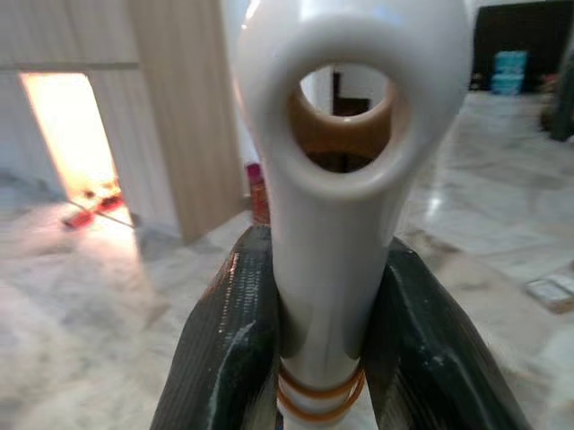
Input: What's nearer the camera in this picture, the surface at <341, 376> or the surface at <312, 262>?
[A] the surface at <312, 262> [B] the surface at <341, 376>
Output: A
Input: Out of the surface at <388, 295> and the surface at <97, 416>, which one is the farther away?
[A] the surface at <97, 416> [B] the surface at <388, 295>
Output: A
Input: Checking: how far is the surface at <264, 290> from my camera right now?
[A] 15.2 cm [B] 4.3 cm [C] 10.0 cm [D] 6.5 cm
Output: D
